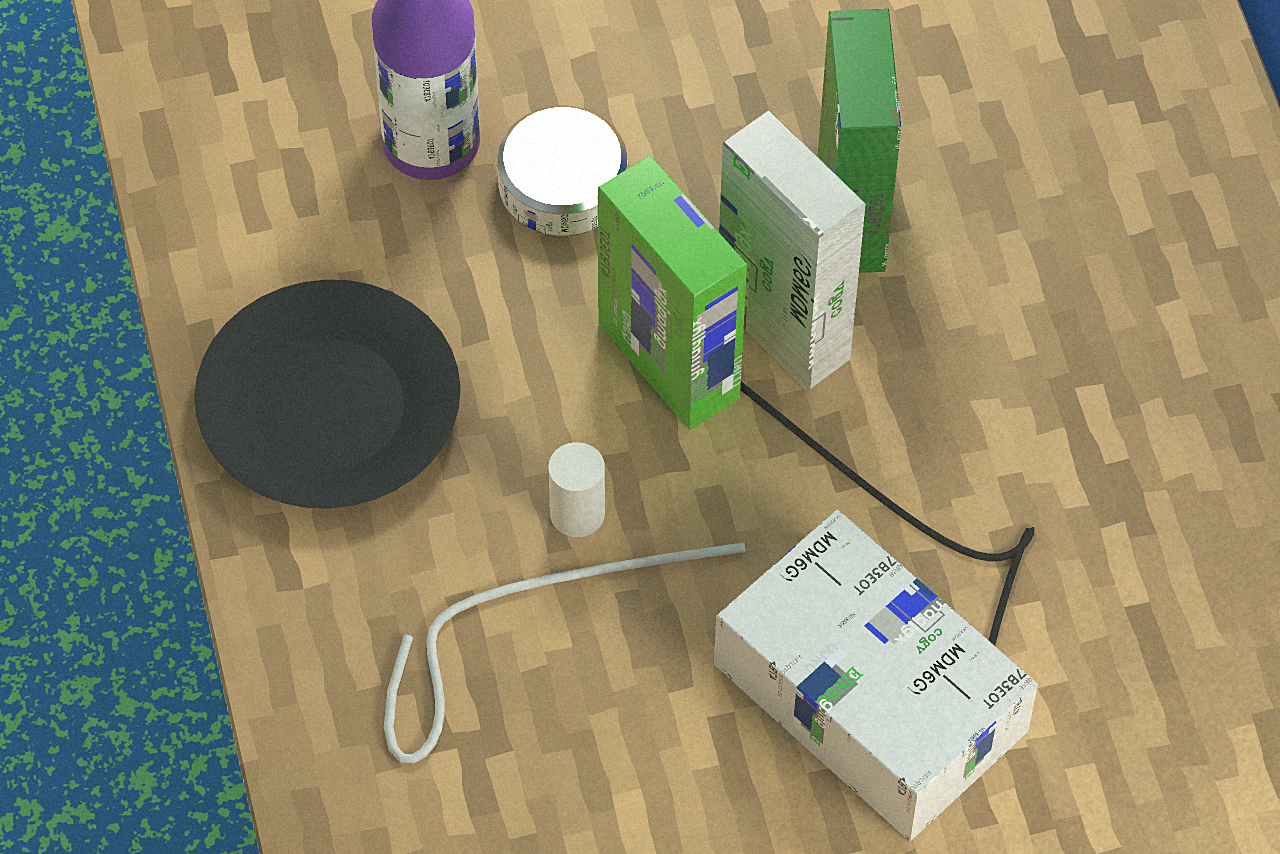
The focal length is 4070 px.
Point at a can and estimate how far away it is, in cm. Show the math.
Pixel: (558, 168)
Endpoints: (527, 227), (586, 109)
Span in the image = sqrt((586 - 527)^2 + (227 - 109)^2) = 132 px
Real span: about 8.9 cm
Depth = focal length * real span / span in the image = 4070 * 8.9 / 132 = 274.4 cm
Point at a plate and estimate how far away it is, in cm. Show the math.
Pixel: (327, 394)
Endpoints: (195, 408), (459, 379)
Span in the image = sqrt((459 - 195)^2 + (408 - 379)^2) = 266 px
Real span: about 16.9 cm
Depth = focal length * real span / span in the image = 4070 * 16.9 / 266 = 258.6 cm
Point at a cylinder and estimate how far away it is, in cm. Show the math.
Pixel: (577, 489)
Endpoints: (549, 489), (604, 489)
Span in the image = 604 - 549 = 55 px
Real span: about 3.4 cm
Depth = focal length * real span / span in the image = 4070 * 3.4 / 55 = 251.6 cm
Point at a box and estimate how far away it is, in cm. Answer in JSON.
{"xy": [670, 292], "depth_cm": 248.7}
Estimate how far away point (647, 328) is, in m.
2.559
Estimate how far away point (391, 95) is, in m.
2.621
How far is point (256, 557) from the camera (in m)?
2.550
